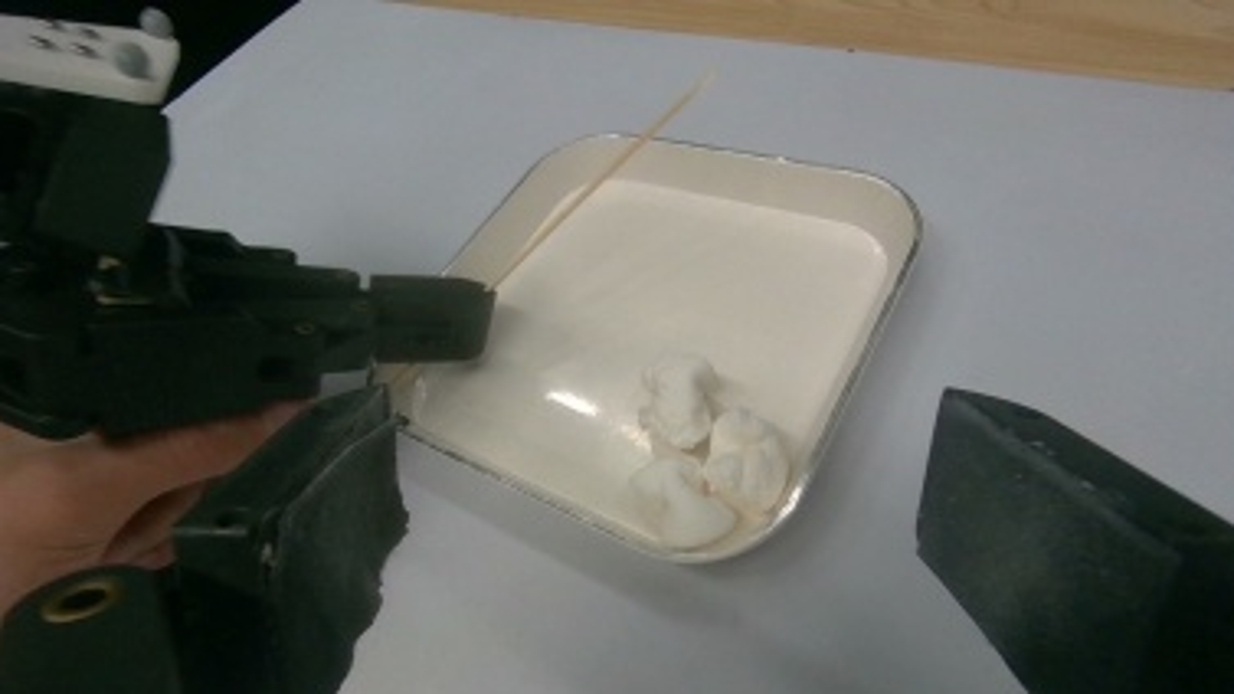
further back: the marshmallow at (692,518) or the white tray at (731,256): white tray
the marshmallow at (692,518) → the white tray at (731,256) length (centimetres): 11
